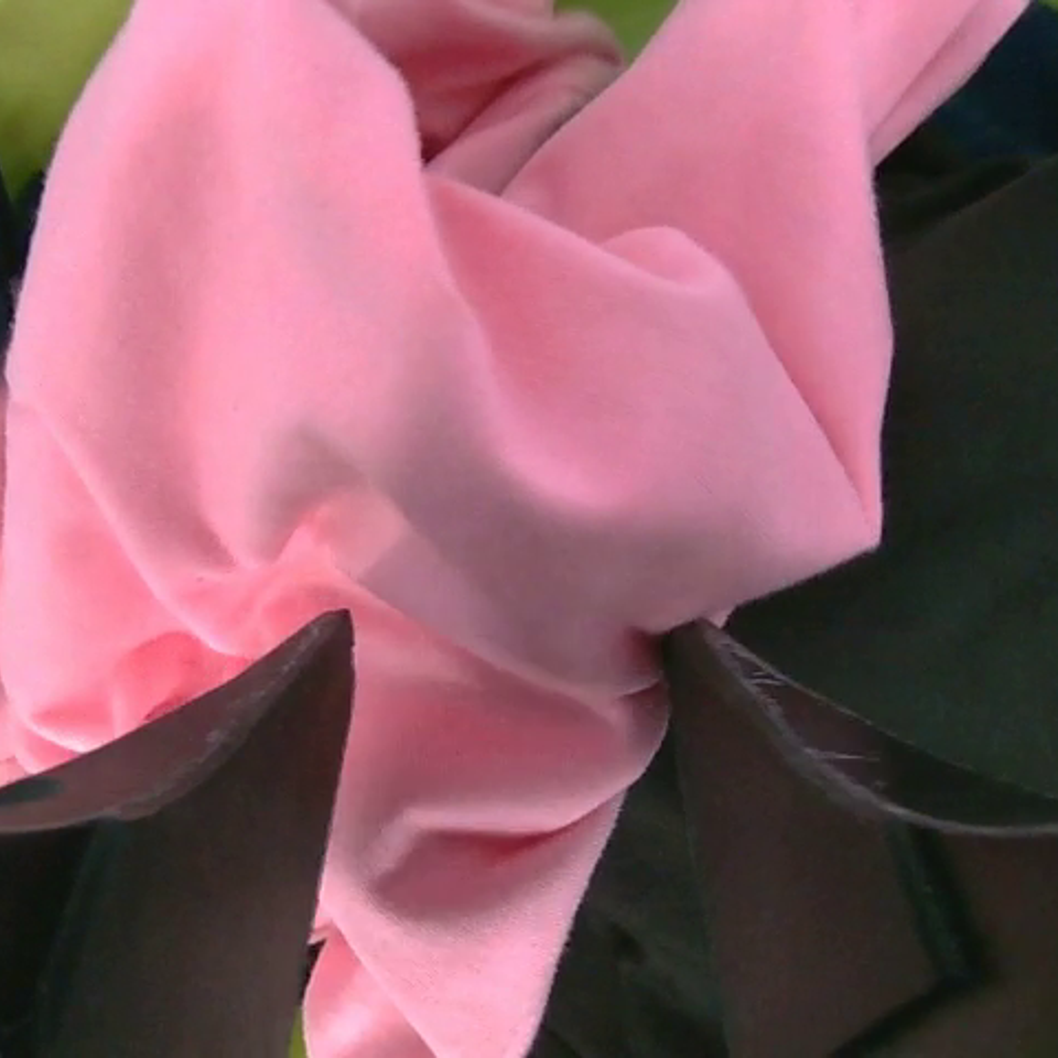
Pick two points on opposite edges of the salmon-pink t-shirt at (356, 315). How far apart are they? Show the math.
Physical span ≈ 13.3 cm
Edge pixels: (70, 119), (762, 594)
Span in pixels = √((762 − 70)² + (594 − 119)²) = 839 px
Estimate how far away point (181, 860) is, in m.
0.073
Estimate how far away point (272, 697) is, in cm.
10.3
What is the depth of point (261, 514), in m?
0.139
